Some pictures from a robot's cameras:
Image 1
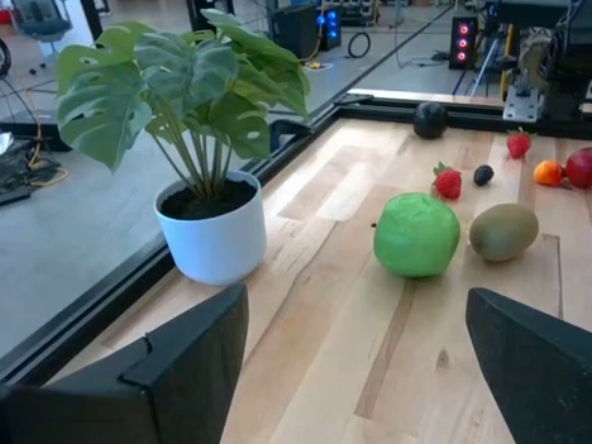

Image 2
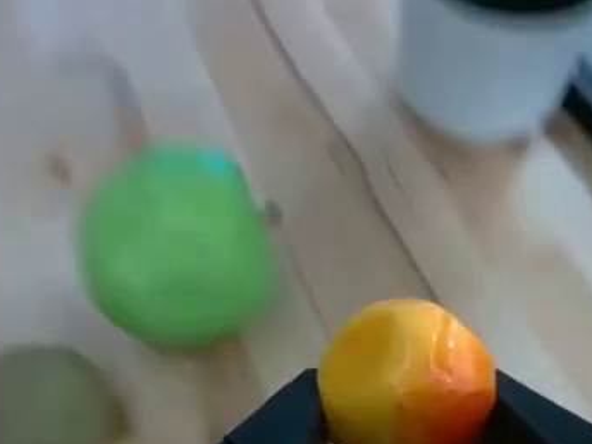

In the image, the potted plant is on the right.
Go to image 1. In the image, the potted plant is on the left.
